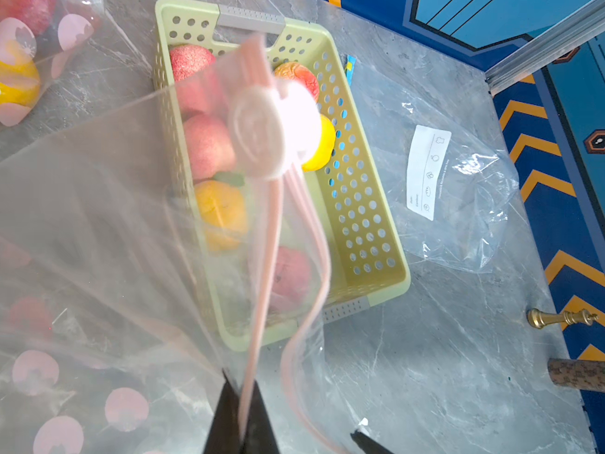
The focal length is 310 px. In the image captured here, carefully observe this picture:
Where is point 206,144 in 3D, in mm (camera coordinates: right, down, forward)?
(-88, -70, 269)

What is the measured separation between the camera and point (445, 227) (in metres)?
0.53

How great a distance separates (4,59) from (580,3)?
0.93m

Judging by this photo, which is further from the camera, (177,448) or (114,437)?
(177,448)

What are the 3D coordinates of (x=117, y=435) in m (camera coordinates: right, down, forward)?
(-0.144, 0.152, 0.224)

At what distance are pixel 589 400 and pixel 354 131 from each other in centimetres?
65.9

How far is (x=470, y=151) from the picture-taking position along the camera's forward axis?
544 millimetres

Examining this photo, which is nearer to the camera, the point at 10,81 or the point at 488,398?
the point at 10,81

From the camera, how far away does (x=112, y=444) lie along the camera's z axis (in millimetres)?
221

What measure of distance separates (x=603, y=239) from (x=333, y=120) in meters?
0.61

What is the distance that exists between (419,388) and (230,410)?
1.347ft

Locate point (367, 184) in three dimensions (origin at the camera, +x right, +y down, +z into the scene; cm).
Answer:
(6.8, -4.6, 36.7)

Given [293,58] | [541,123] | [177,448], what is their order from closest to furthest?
1. [177,448]
2. [293,58]
3. [541,123]

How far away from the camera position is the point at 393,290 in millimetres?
325

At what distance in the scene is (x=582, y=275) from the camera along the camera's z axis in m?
0.71

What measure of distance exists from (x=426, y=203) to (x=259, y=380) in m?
0.37

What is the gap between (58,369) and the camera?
0.685 feet

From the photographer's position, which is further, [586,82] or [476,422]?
[586,82]

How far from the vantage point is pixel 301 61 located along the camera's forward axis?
39.9 cm

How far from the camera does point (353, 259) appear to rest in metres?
0.40

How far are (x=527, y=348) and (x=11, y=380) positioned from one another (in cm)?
68.4

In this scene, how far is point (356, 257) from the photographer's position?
39.6 cm

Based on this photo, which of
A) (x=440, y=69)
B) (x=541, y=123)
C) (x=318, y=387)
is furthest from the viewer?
(x=541, y=123)
